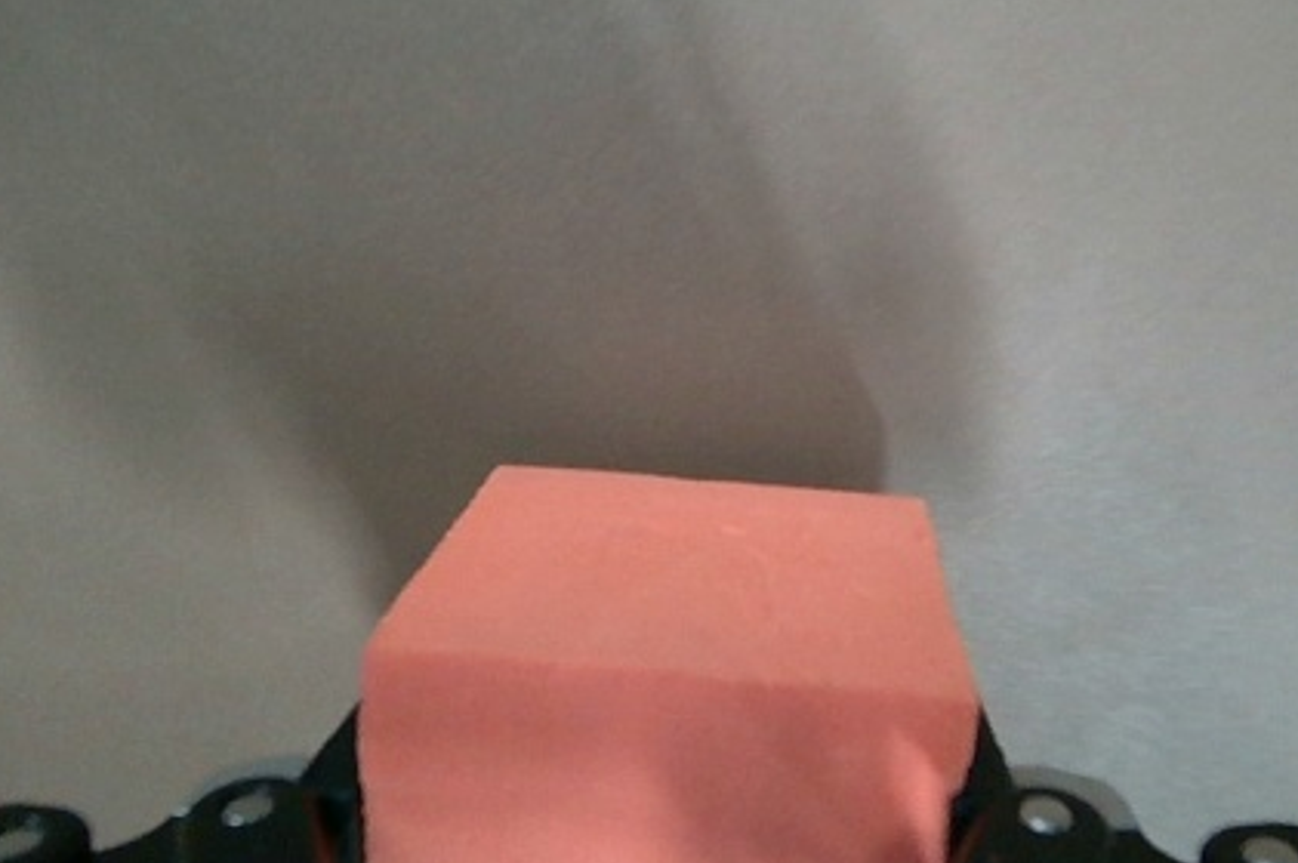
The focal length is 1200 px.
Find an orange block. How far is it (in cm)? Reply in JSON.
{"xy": [673, 710], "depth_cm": 11.5}
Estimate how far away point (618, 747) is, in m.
0.115
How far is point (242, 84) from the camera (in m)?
0.176
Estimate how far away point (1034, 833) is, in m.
0.111
